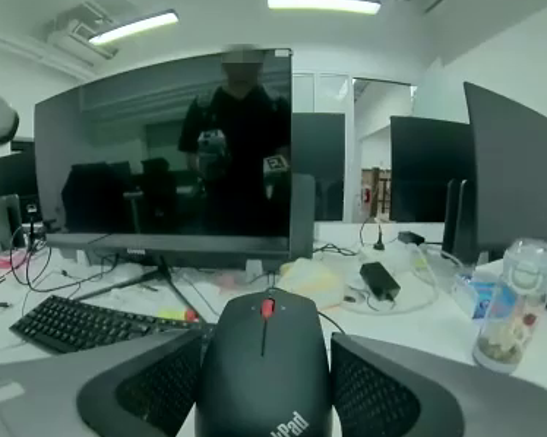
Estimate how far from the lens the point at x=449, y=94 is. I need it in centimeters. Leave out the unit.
191.3
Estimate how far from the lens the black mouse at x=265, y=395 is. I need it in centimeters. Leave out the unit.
6.1
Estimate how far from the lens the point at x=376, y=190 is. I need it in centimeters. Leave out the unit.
295.8
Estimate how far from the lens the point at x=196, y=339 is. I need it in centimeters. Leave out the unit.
8.0
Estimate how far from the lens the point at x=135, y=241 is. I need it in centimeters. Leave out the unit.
39.5
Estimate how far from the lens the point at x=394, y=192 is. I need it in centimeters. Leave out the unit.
69.7
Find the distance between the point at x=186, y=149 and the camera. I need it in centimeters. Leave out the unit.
35.6
